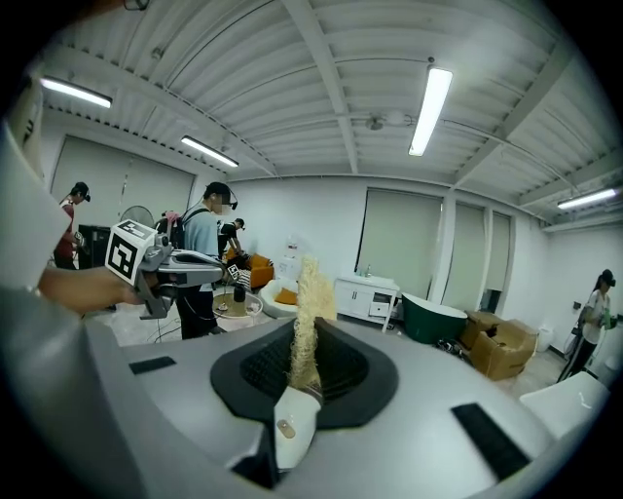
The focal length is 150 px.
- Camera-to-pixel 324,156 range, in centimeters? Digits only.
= 258
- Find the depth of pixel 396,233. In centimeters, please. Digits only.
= 266
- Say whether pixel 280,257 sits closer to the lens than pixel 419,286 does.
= no
